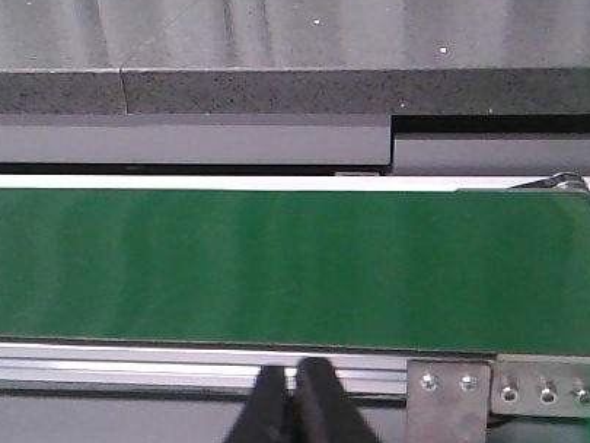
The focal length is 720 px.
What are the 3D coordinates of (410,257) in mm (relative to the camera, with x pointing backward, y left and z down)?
(-363, -58, 18)

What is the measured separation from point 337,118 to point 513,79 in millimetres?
142

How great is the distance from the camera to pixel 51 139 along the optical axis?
62.9 centimetres

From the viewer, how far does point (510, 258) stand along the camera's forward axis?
0.358 meters

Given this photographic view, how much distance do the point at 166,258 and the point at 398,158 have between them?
302 millimetres

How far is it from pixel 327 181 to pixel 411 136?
81mm

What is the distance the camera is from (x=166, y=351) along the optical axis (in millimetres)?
307

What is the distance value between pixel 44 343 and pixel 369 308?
0.144m

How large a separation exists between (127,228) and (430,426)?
0.194m

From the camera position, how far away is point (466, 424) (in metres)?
0.306

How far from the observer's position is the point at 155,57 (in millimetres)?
613

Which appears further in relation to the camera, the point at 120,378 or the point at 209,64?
the point at 209,64

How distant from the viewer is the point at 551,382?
0.290 metres

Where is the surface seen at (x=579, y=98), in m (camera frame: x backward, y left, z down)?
(-0.558, -0.219, -0.095)

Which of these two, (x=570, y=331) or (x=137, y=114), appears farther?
(x=137, y=114)

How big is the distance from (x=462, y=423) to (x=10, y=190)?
11.84 inches

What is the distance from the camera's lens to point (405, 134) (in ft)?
2.026

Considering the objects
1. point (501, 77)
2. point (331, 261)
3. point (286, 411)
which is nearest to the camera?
point (286, 411)

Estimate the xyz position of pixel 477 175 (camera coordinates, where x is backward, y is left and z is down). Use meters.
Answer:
(-0.617, -0.156, -0.039)

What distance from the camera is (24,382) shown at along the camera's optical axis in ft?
1.059

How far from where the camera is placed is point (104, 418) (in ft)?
1.208

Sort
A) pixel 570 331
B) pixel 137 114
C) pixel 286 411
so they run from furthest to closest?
pixel 137 114 > pixel 570 331 > pixel 286 411

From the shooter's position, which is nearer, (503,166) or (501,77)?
(501,77)
